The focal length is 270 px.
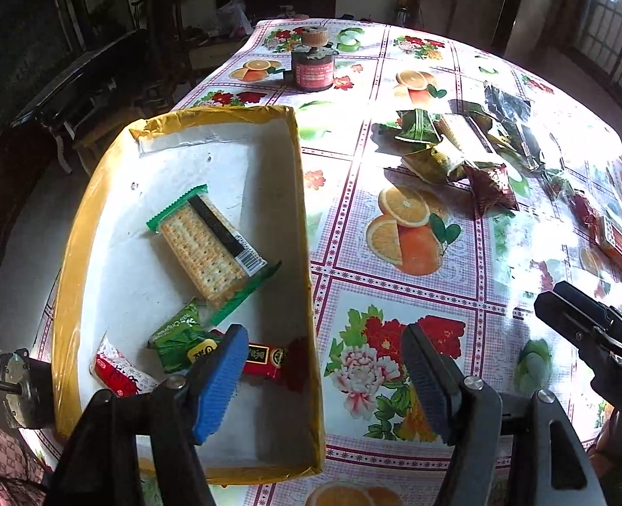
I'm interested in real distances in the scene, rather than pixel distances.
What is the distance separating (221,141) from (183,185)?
6.5cm

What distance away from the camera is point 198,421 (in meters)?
0.06

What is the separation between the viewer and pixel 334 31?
37.8 cm

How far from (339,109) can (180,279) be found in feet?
0.84

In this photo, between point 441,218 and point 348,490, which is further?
point 441,218

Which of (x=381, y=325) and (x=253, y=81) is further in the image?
(x=253, y=81)

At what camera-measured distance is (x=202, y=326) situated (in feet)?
0.57

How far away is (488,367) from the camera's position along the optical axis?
0.15m

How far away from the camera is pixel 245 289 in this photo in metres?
0.18

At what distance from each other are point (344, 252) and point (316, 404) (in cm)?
11.3

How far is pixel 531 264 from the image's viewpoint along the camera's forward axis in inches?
7.59

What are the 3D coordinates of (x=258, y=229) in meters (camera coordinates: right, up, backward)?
(-0.042, 0.019, -0.214)

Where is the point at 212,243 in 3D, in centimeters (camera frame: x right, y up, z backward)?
(-7.0, 0.7, -18.6)

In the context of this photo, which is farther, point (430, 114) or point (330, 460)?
point (430, 114)

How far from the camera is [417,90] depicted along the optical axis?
317 mm

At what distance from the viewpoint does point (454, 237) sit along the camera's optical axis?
20.9cm

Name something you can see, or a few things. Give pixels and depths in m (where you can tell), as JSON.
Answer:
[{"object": "long yellow box", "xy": [73, 292]}, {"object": "red bar", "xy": [267, 360], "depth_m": 0.150}, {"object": "small dark jar", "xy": [313, 68], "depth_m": 0.288}, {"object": "table", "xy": [415, 251], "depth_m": 0.203}, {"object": "cracker pack", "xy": [207, 245], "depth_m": 0.185}, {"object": "green snack", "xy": [177, 340], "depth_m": 0.137}]

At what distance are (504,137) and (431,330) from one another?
26.8cm
